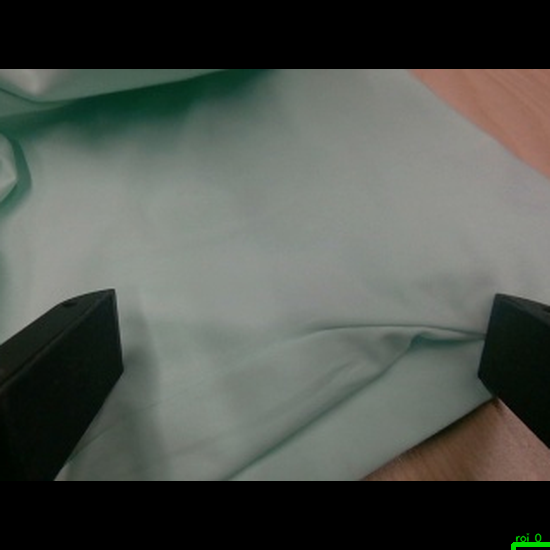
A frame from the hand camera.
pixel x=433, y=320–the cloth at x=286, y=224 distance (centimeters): 4.3
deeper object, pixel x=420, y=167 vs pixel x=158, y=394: pixel x=420, y=167
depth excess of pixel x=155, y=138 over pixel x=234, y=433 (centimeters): 4.2
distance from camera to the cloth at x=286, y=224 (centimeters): 10.0
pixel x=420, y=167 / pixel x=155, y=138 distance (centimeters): 8.2
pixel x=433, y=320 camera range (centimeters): 8.8
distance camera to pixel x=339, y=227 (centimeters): 9.9
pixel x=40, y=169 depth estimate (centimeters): 11.1
